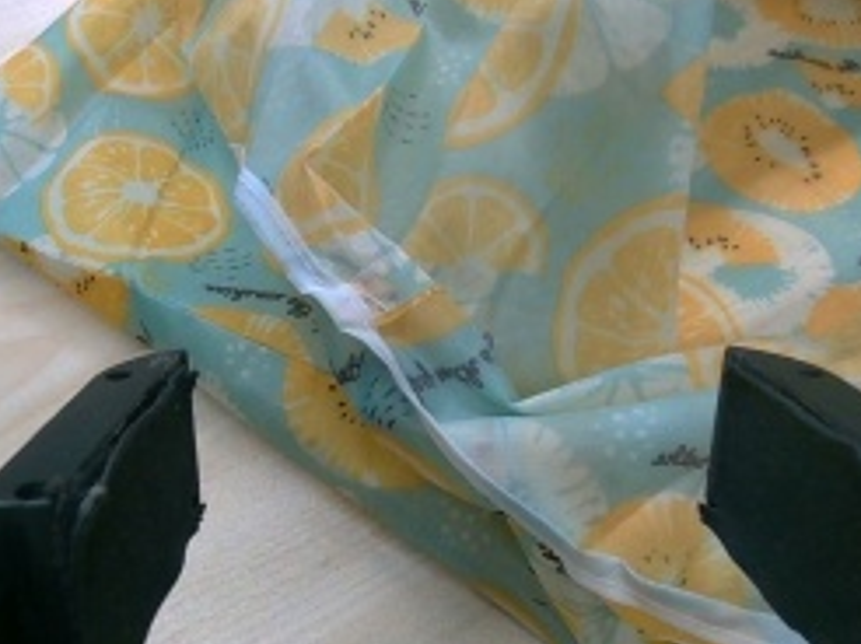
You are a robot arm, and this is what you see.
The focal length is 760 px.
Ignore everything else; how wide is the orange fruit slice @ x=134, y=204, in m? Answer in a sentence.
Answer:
For the orange fruit slice @ x=134, y=204, the width is 0.053 m.
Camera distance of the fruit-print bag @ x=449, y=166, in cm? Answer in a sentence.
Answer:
The depth of the fruit-print bag @ x=449, y=166 is 16.6 cm.
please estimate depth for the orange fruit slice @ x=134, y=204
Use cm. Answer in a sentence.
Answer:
From the viewpoint of this photo, the orange fruit slice @ x=134, y=204 is 22.7 cm away.
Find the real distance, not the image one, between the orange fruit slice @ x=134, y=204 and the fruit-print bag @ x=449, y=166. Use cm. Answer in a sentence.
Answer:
The straight-line distance between the orange fruit slice @ x=134, y=204 and the fruit-print bag @ x=449, y=166 is 10.9 cm.
